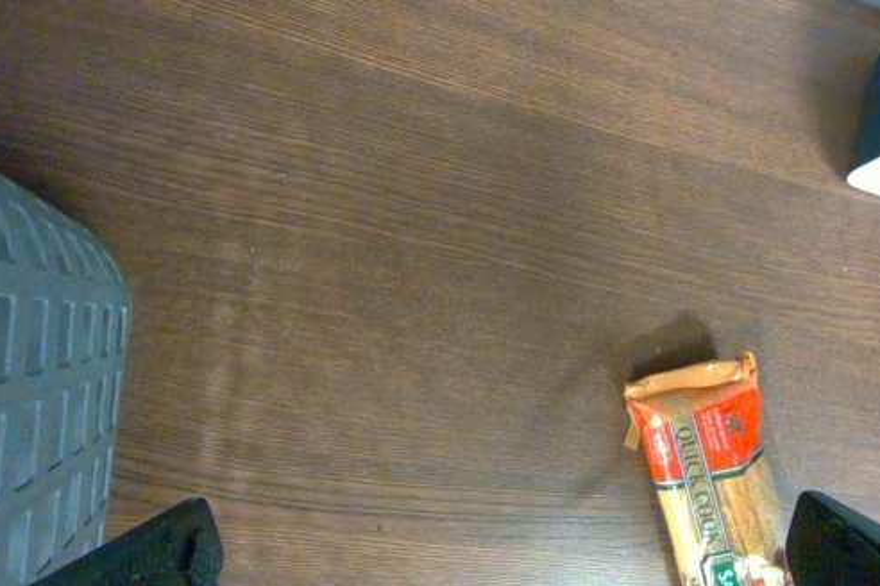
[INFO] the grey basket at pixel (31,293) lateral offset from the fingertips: Left by 15.6 cm.
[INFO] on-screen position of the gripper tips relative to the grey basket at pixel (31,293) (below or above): Below.
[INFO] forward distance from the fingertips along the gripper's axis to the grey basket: 10.2 cm.
